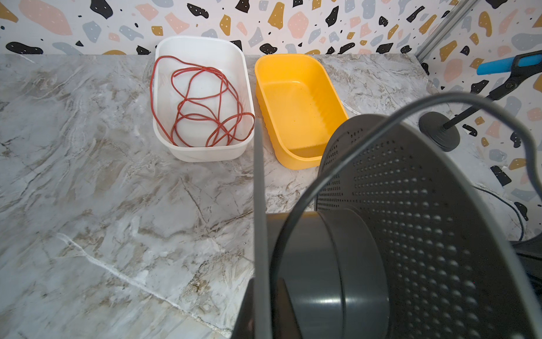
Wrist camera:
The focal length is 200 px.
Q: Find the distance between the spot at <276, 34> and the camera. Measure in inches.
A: It's 20.3 inches away.
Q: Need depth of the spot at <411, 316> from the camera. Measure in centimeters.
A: That's 8.5 centimeters.
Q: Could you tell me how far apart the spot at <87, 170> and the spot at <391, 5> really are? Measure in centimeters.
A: They're about 76.9 centimeters apart.
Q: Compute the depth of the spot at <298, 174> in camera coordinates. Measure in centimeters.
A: 40.3 centimeters or so.
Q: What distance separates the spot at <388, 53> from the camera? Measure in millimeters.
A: Maybe 662 millimeters.
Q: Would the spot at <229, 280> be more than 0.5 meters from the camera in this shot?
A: no
